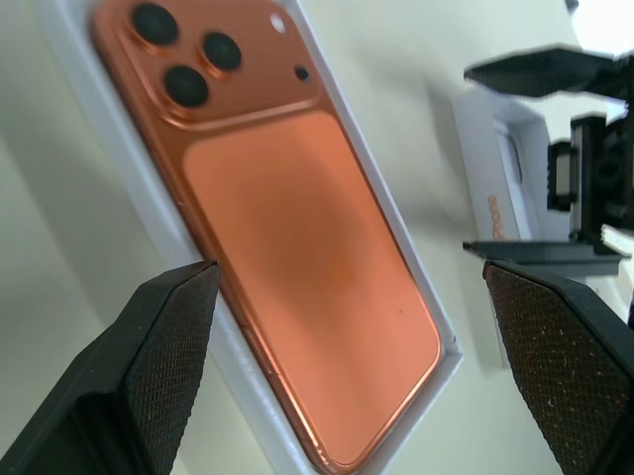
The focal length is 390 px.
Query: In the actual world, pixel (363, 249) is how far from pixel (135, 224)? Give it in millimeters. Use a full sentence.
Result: The distance from pixel (363, 249) to pixel (135, 224) is 76 mm.
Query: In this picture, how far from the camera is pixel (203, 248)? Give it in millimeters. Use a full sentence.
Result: Seen from the camera, pixel (203, 248) lies at a depth of 103 mm.
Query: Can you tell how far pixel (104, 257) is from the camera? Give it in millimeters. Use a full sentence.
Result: The camera sees pixel (104, 257) at a depth of 112 mm.
